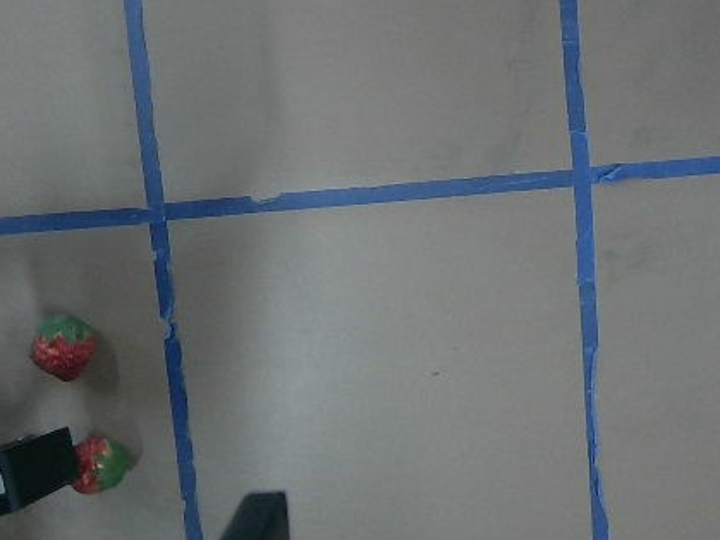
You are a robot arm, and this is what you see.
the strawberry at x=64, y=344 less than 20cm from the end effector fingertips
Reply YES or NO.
NO
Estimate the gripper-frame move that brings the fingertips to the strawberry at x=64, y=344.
left 23.3cm / down 3.8cm / forward 26.6cm
